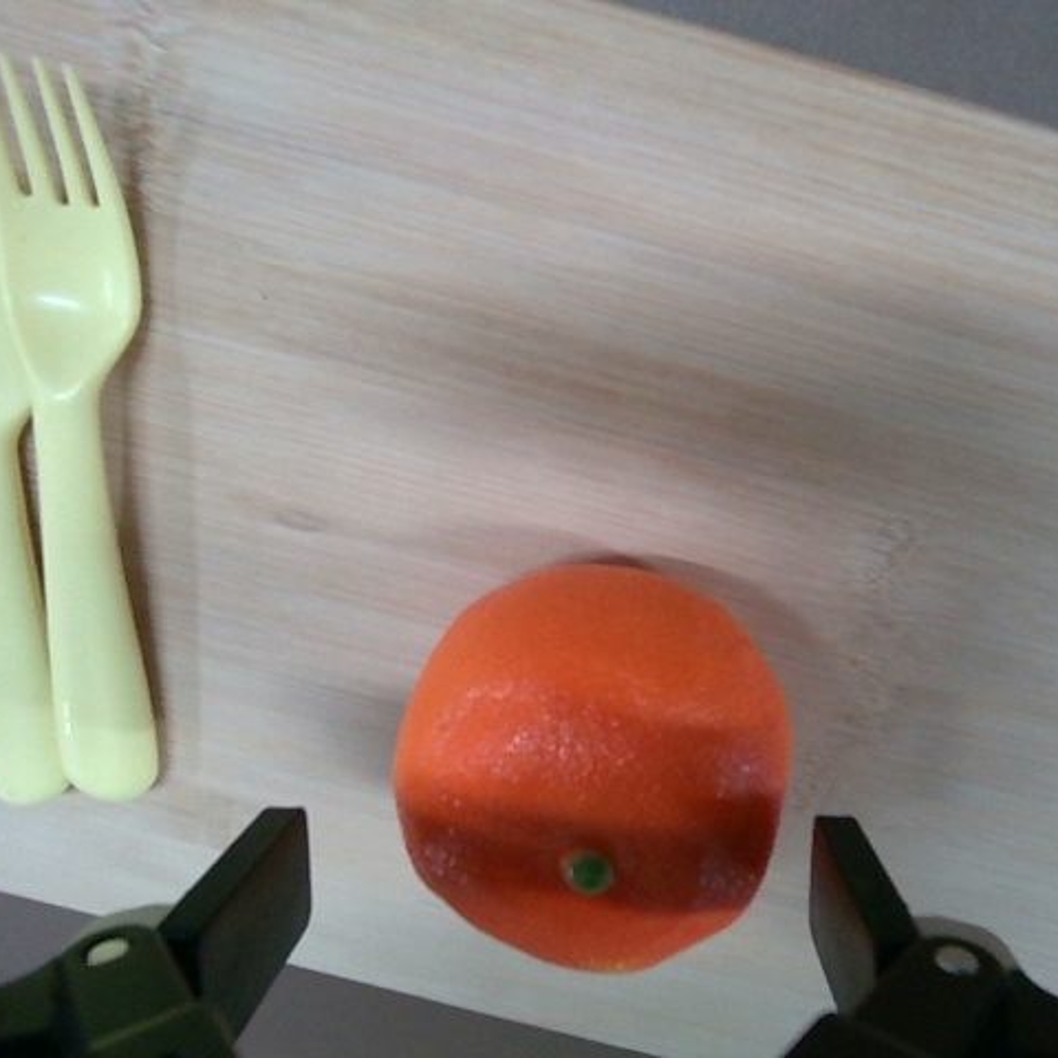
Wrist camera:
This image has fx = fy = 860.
If the gripper fingers can only open to 3.2 centimetres, is the orange at (591, 765) too wide to fit between them?
(A) No
(B) Yes
Answer:
B
Relative to the cutting board at (527, 285), where is the orange at (591, 765) along the camera's left/right, up/down and forward/back axes?
(A) 1.3 centimetres right, 8.5 centimetres up, 2.4 centimetres back
(B) 1.3 centimetres right, 8.5 centimetres down, 2.4 centimetres back
Answer:
B
